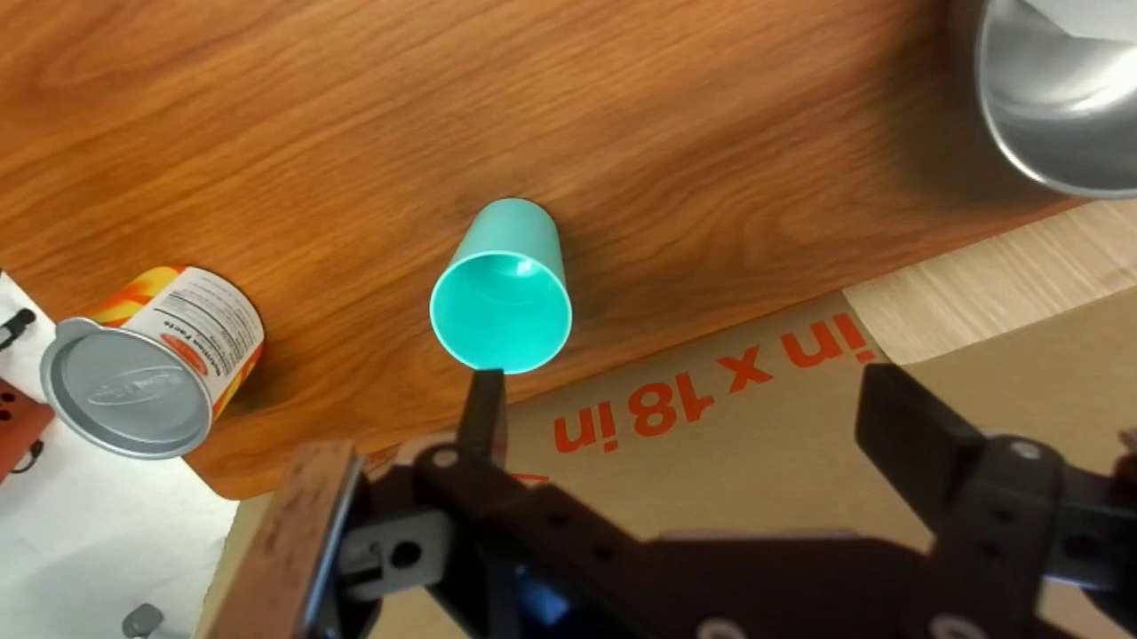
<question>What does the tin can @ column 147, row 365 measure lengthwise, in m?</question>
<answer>Looks like 0.083 metres.</answer>
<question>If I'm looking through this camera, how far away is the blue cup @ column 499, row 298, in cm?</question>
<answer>The depth is 28.3 centimetres.</answer>
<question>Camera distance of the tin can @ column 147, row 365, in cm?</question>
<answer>I'd estimate 25.6 centimetres.</answer>
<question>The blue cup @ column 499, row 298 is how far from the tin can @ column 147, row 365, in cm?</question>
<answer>roughly 14.0 centimetres</answer>
